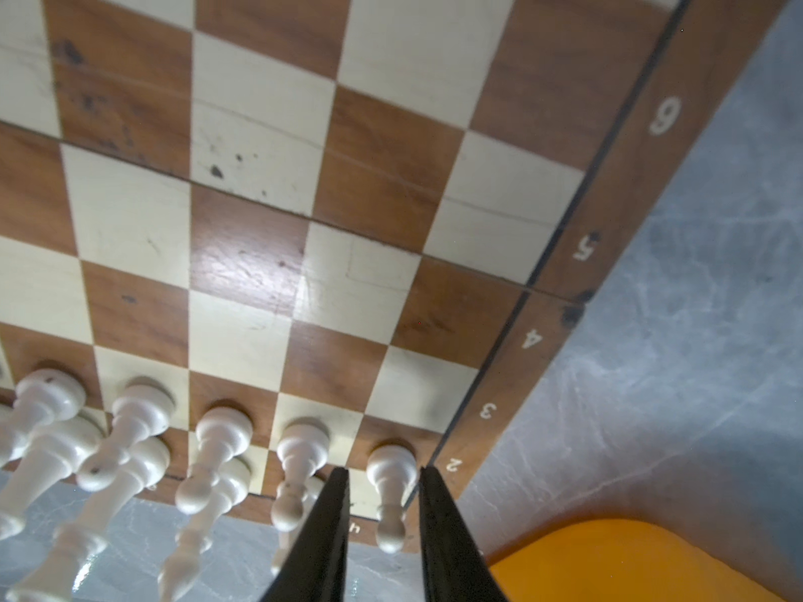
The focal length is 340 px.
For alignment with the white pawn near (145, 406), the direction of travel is left.
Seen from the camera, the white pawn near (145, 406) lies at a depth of 9 centimetres.
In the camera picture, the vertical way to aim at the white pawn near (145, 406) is up.
